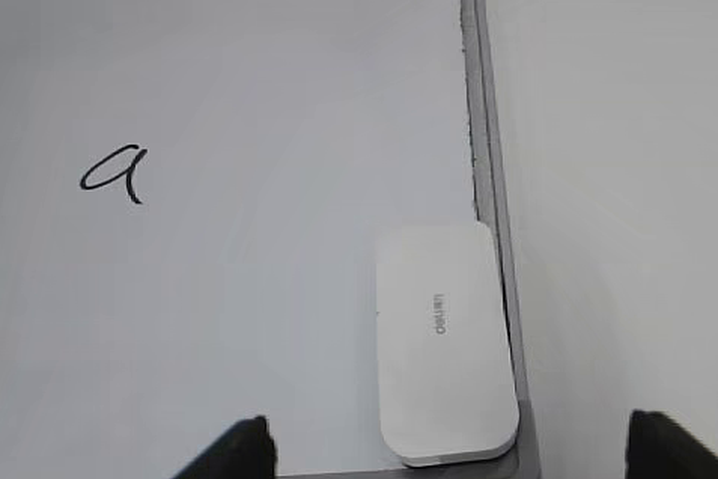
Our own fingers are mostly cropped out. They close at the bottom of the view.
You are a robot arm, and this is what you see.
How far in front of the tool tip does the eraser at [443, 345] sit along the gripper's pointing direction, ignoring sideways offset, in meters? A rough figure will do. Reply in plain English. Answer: Projected onto the approach axis, the distance from the fingertips to the eraser at [443, 345] comes to 0.22 meters.
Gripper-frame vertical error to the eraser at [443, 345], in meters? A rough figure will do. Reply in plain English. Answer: In the end effector's frame, the vertical correction needed to align with the eraser at [443, 345] is 0.09 meters down.
